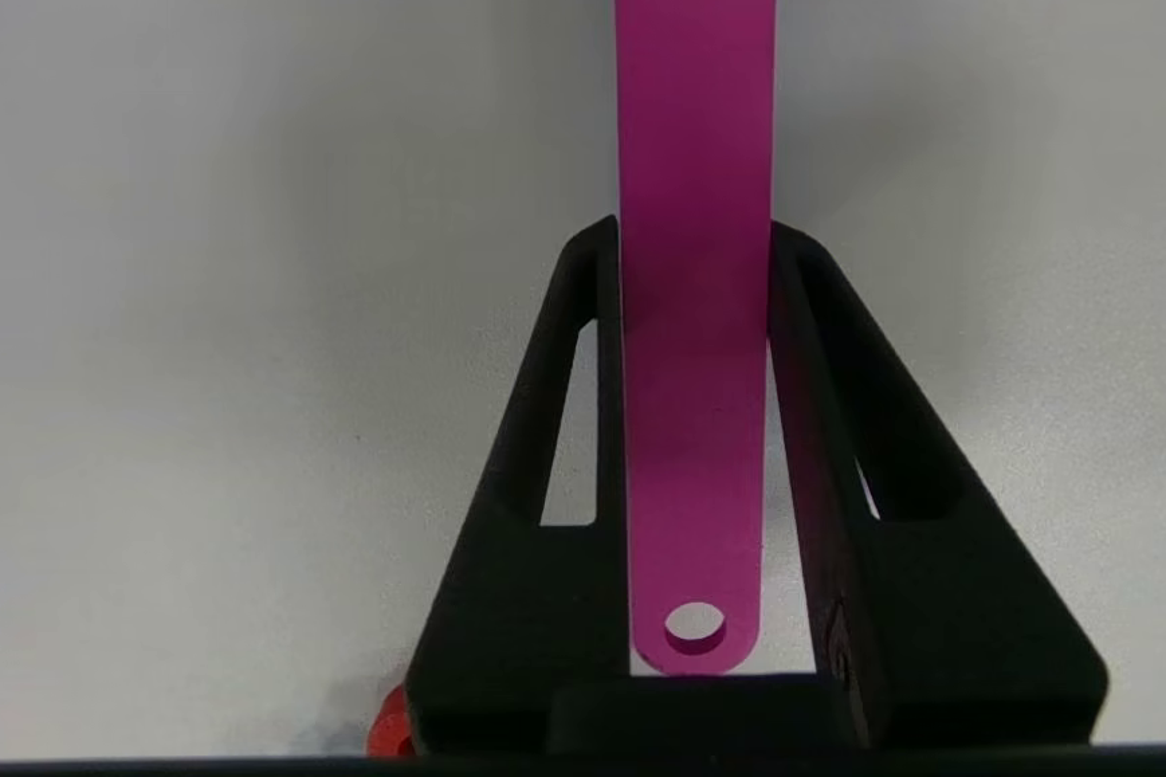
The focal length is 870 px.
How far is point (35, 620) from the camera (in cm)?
15.6
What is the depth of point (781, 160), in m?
0.129
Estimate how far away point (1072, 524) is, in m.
0.143
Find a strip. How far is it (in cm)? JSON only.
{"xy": [694, 146], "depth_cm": 10.7}
